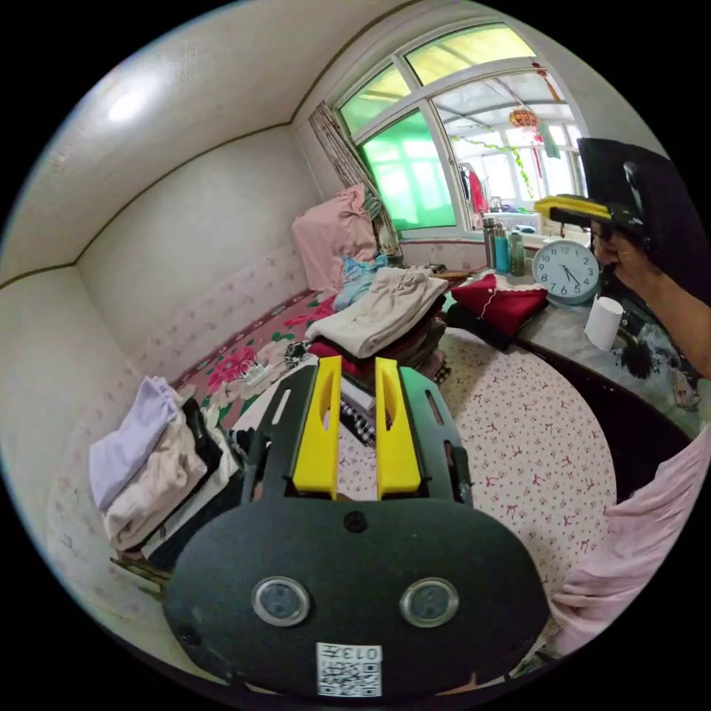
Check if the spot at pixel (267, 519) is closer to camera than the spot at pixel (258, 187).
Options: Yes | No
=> Yes
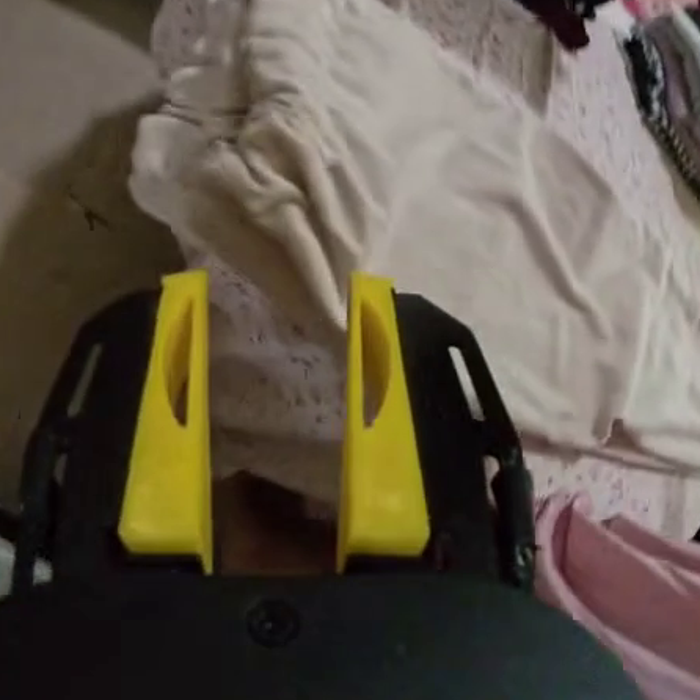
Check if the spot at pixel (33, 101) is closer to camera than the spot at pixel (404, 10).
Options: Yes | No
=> No
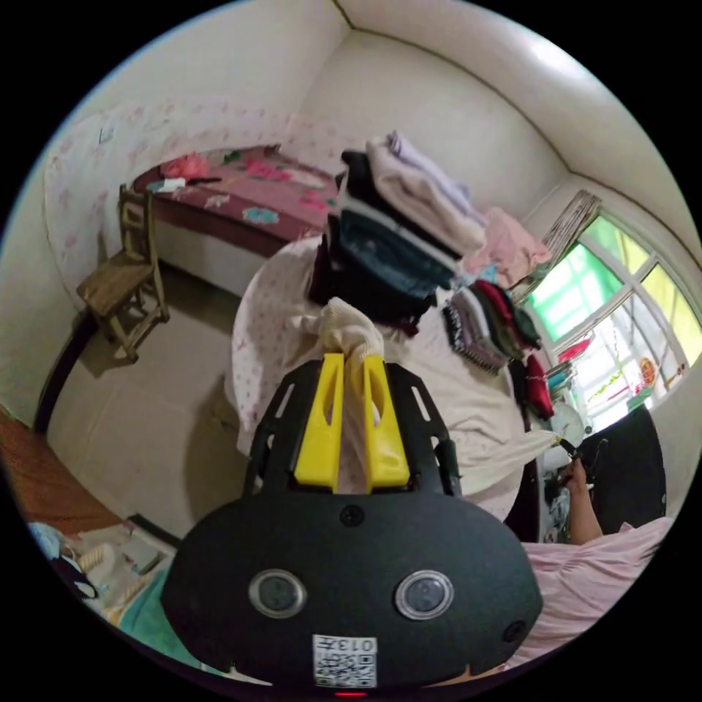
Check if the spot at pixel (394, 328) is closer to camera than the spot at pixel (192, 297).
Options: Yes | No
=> Yes
